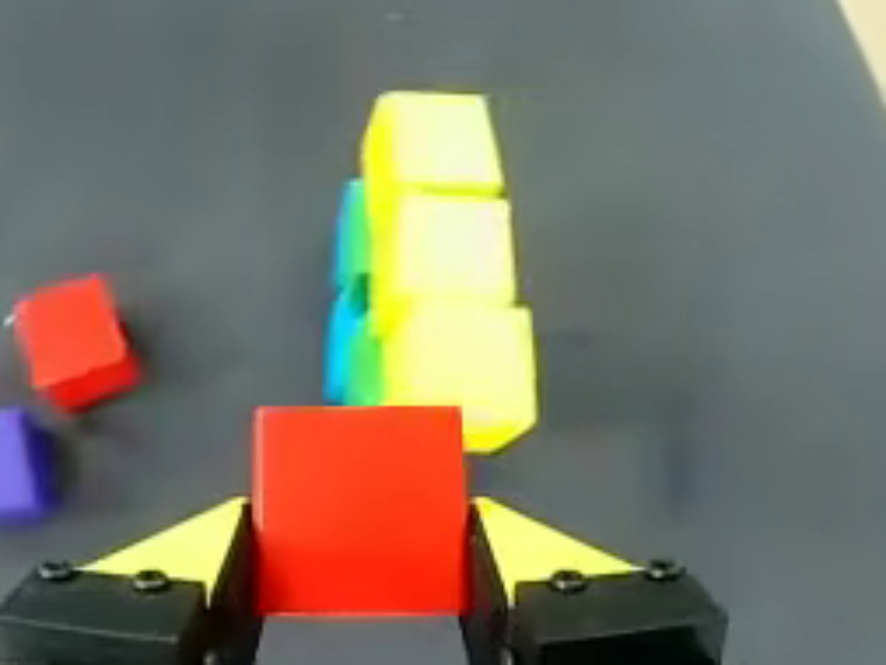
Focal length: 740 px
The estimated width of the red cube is 31 mm.
